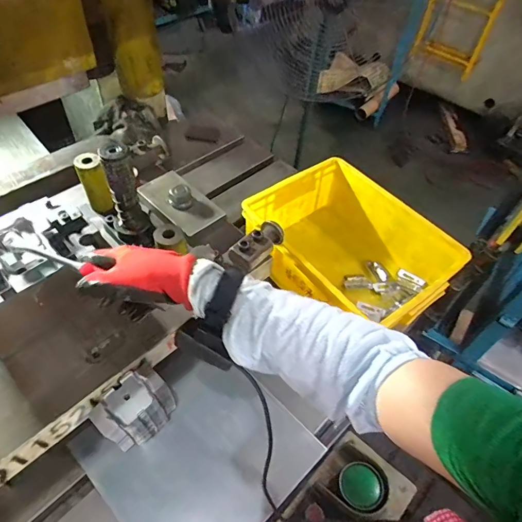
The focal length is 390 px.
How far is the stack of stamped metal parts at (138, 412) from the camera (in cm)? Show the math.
Opposite edges: (106, 438), (163, 380)
Actual span ≈ 11.3 cm
Span in the image = sqrt((163 - 106)^2 + (438 - 380)^2) = 81 px
Distance = focal length * actual span / span in the image = 390 * 11.3 / 81 = 54.4 cm
